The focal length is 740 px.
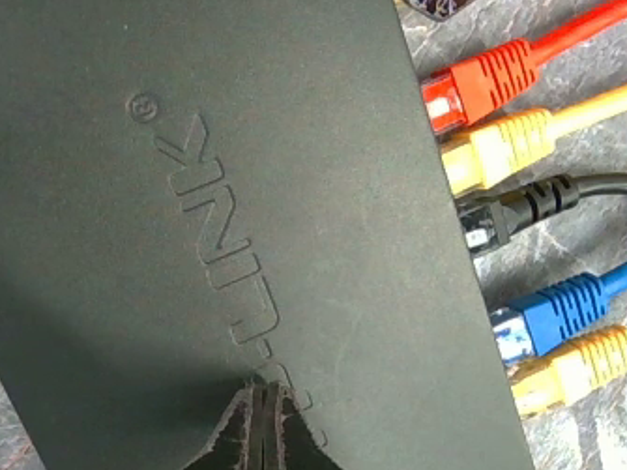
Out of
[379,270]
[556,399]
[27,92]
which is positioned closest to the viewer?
[27,92]

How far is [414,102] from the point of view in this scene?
0.154 metres

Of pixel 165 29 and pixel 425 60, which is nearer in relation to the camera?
pixel 165 29

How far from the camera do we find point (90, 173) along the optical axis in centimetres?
13.7

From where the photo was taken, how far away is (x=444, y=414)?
163 mm

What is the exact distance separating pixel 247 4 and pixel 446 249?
0.209 ft

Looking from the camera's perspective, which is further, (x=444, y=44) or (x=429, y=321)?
(x=444, y=44)

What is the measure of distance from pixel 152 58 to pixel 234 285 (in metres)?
0.046

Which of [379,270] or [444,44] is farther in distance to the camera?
[444,44]

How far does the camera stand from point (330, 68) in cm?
14.8

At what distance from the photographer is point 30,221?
13.4 cm

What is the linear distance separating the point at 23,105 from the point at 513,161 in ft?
0.346

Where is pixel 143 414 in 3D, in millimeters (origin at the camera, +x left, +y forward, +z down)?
(34, 143, 36)

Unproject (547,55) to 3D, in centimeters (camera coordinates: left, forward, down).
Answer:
(-5.4, 17.8, -4.1)

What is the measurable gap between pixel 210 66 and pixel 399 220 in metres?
0.049

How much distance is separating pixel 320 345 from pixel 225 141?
4.6 cm

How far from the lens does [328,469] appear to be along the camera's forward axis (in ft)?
0.329

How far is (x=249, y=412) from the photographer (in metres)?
0.129

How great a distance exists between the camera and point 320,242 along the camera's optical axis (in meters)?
0.151

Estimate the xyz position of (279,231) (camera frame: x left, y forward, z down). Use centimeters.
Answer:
(0.7, 14.8, -0.1)

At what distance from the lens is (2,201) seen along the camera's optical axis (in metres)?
0.133

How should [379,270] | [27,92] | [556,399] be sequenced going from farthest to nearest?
[556,399], [379,270], [27,92]

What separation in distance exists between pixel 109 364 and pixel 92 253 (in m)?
0.022
